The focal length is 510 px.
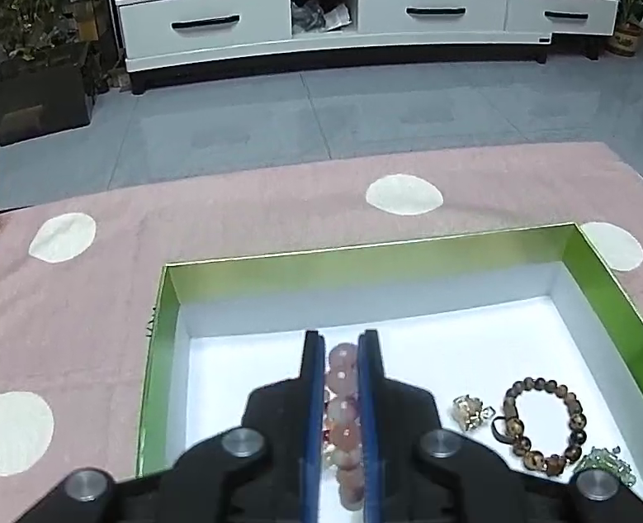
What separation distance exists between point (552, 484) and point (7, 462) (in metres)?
0.329

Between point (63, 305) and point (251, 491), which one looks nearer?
point (251, 491)

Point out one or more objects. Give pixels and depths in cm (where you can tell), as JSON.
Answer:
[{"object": "brown bead bracelet", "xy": [545, 425]}, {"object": "green box", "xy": [640, 362], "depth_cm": 25.4}, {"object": "pink bead bracelet", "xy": [342, 419]}]

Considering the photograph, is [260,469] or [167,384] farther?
[167,384]

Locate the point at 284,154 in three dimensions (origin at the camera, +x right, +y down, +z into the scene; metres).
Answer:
(-0.104, -0.296, 1.391)

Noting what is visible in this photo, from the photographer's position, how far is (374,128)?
148.8 cm

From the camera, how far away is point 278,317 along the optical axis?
343 millimetres

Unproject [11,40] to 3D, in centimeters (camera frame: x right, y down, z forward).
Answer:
(-115.9, -78.2, 149.1)

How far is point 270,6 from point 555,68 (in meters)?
1.220

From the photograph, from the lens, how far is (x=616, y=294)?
0.905ft

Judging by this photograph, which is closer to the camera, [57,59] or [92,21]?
[57,59]

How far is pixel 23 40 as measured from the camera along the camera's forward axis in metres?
1.506

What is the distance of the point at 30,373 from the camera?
0.325 m

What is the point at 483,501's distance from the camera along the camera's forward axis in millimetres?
68

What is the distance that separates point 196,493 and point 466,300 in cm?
31.0

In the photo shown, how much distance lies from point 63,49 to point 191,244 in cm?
154.5

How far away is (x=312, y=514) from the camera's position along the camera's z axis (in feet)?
0.243

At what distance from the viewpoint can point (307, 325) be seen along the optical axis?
0.350 metres
